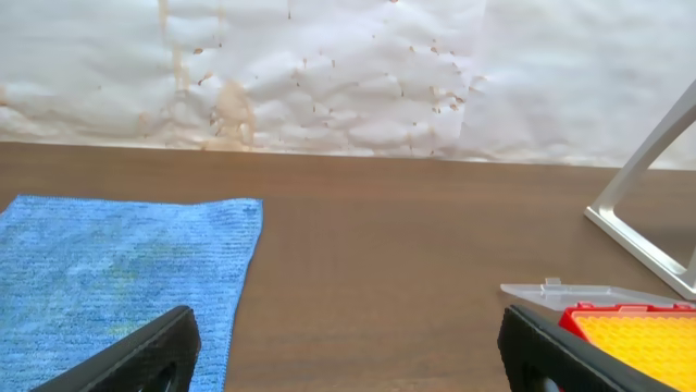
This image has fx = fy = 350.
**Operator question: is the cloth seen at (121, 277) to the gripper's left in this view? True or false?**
True

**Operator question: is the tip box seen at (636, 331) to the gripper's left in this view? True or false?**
False

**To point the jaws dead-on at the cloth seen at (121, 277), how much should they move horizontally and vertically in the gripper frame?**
Left: 218mm, then down: 139mm

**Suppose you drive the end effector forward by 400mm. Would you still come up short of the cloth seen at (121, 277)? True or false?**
False

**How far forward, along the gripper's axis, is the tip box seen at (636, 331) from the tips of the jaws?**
Roughly 123mm

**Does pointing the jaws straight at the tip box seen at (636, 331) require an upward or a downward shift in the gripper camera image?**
Down

